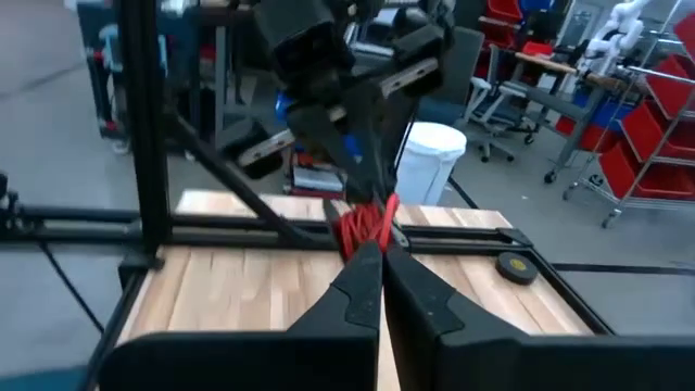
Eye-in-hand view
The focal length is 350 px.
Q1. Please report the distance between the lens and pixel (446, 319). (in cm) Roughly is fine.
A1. approx. 6 centimetres

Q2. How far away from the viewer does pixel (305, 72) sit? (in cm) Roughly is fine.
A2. approx. 25 centimetres

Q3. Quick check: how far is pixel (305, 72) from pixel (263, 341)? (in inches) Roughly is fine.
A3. approx. 9 inches

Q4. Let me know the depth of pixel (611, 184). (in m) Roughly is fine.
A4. approx. 2.71 metres

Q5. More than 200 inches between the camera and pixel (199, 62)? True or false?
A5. false

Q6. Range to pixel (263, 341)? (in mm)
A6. approx. 35 millimetres

